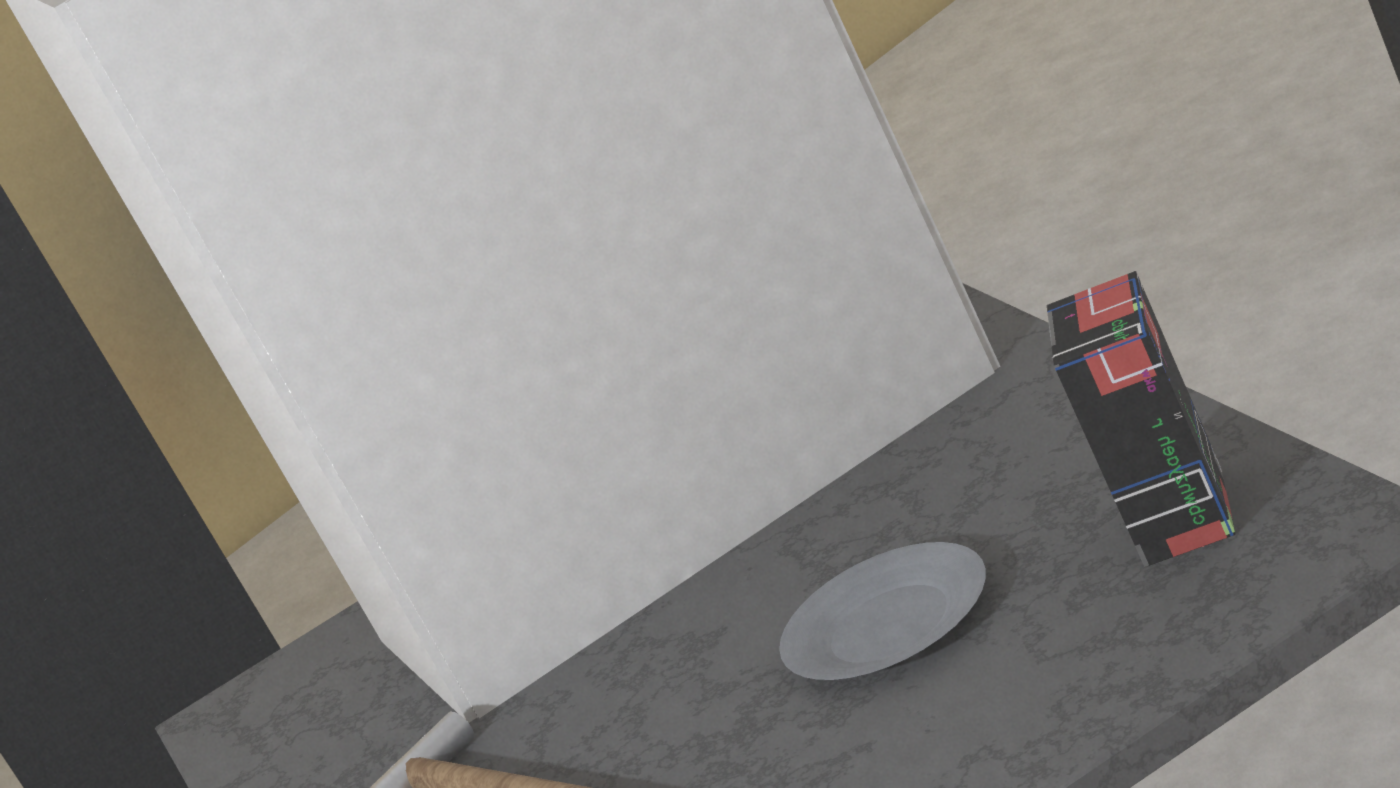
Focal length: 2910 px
From the viewpoint of this shot, is the box @ (1139,419) under 1 metre away?
A) Yes
B) No
B) No
Depth reading at the plate @ (882,611)?
A) 2.07 metres
B) 0.19 metres
C) 0.43 metres
D) 0.94 metres
A) 2.07 metres
How far from the camera would you say the spot at pixel (805,259) is?
A) 3.91 metres
B) 2.23 metres
B) 2.23 metres
